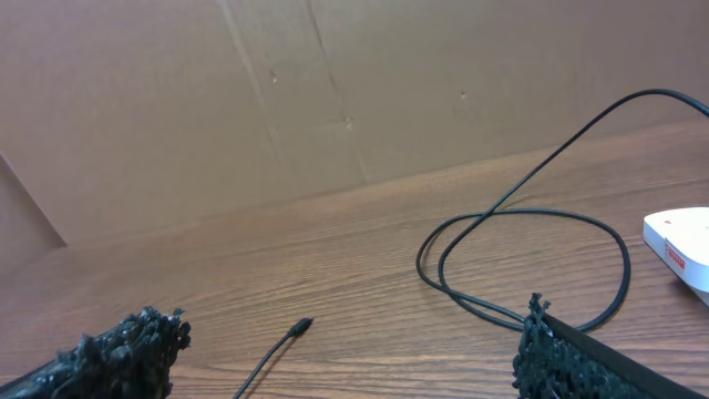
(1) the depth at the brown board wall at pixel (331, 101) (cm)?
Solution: about 61.1 cm
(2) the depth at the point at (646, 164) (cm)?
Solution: about 44.2 cm
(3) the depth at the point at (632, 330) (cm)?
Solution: about 26.4 cm
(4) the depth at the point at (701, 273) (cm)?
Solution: about 24.1 cm
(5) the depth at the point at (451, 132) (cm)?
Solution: about 59.2 cm
